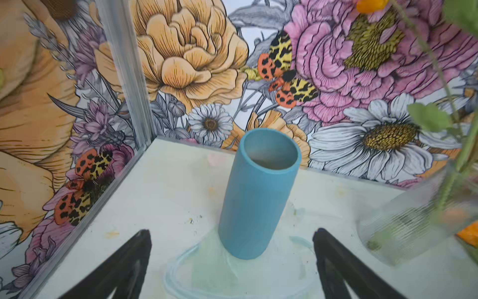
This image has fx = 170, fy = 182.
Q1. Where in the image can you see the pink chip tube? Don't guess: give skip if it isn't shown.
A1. skip

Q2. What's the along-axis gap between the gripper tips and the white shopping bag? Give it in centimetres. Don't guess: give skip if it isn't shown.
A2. skip

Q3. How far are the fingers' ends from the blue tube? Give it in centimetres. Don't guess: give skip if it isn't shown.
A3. 9.4 cm

